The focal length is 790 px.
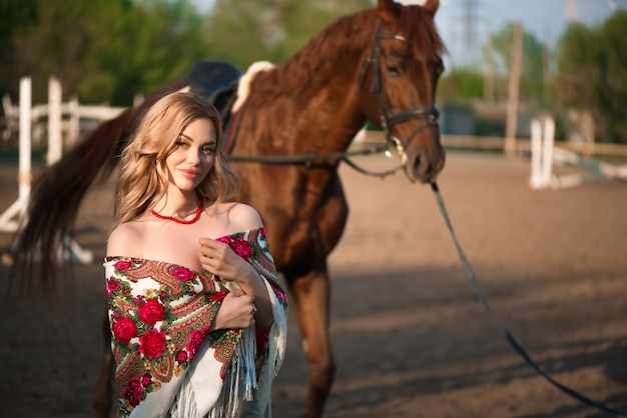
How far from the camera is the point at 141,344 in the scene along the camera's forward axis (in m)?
2.05

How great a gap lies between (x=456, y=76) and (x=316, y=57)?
217ft

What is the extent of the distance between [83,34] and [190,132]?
118 feet

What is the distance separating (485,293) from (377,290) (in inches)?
42.2

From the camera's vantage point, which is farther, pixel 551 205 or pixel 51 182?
pixel 551 205

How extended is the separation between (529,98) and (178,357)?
66889mm

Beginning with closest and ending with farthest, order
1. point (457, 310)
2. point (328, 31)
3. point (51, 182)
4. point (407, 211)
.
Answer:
point (328, 31) → point (51, 182) → point (457, 310) → point (407, 211)

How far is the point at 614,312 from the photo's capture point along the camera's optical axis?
23.4 ft

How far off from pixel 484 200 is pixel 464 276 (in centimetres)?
797

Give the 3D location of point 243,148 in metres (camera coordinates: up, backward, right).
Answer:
(0.32, -4.22, -0.37)

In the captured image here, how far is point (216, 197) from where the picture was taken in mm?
2281

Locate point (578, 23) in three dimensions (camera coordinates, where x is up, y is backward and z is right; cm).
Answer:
(873, -3719, 1244)

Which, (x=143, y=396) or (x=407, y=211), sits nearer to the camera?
(x=143, y=396)

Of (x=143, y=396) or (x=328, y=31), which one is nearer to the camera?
(x=143, y=396)

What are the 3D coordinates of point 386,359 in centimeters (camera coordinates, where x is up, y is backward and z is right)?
(-107, -561, 51)

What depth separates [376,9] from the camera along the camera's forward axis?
4.11 m

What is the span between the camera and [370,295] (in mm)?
7730

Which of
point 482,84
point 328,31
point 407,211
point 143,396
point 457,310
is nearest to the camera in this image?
point 143,396

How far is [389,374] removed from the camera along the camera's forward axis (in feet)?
17.2

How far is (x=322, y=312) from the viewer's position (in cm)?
390

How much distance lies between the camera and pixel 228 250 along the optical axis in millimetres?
2084

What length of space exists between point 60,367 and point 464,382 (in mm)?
2586

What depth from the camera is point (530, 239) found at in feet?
37.5
